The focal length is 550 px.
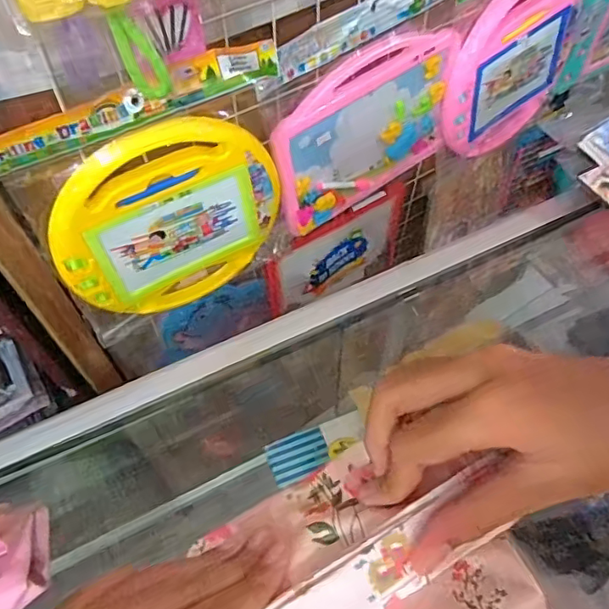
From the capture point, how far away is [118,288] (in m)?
0.682

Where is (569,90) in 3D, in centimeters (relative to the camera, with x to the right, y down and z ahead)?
(48.5, -39.2, 100.4)

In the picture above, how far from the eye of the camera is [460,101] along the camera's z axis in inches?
31.53

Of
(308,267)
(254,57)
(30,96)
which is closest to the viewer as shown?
(30,96)

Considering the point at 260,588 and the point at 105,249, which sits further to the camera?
the point at 105,249

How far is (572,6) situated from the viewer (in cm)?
81.2

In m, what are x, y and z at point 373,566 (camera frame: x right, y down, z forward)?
(0.026, 0.099, 0.208)

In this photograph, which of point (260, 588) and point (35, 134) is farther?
point (35, 134)

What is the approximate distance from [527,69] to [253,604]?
2.928ft

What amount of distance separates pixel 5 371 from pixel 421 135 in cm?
74.2

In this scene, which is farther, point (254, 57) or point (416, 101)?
point (416, 101)

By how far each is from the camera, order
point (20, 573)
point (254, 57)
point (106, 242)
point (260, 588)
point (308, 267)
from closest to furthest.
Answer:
point (260, 588) < point (20, 573) < point (254, 57) < point (106, 242) < point (308, 267)

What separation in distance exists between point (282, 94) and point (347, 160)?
179 millimetres

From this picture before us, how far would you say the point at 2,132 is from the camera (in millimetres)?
491

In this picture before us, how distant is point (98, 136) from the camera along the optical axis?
54.0 centimetres

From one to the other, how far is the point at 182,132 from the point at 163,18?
0.388 ft

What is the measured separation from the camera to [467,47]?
0.748 m

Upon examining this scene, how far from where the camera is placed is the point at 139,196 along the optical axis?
0.607 m

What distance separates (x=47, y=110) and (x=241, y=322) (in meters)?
0.514

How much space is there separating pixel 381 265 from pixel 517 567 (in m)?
0.876

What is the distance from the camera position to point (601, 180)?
57.0cm

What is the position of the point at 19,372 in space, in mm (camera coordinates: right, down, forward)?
(-450, 108, 868)

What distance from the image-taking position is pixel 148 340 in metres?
0.841
